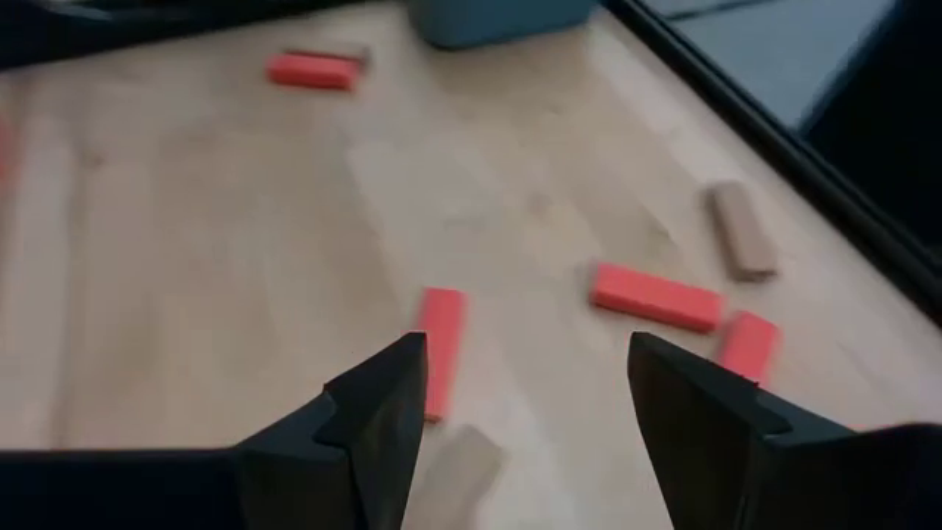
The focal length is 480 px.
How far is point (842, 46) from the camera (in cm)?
193.5
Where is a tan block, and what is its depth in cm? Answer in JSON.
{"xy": [458, 471], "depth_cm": 23.7}
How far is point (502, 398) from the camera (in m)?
0.263
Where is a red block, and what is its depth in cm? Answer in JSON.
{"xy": [439, 330], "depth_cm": 27.0}
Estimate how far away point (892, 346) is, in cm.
28.1
